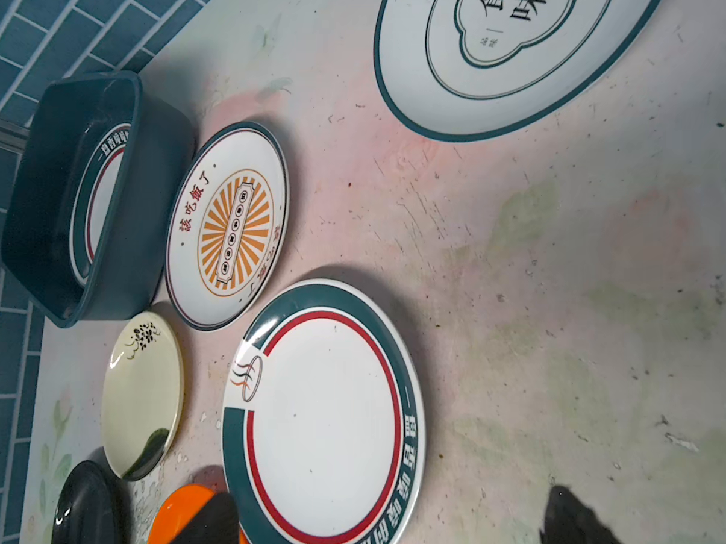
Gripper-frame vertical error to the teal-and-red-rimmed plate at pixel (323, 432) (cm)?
Go 13.3 cm down.
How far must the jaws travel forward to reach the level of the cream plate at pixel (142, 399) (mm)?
Approximately 268 mm.
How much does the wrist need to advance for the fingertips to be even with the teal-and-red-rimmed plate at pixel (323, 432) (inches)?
5.9 in.
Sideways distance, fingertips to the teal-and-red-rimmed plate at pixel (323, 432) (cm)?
It comes to 3.9 cm to the left.
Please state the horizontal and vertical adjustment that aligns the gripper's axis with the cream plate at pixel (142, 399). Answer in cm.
Move the gripper 24.9 cm to the left and 21.2 cm down.
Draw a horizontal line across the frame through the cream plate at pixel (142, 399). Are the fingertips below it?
Yes.
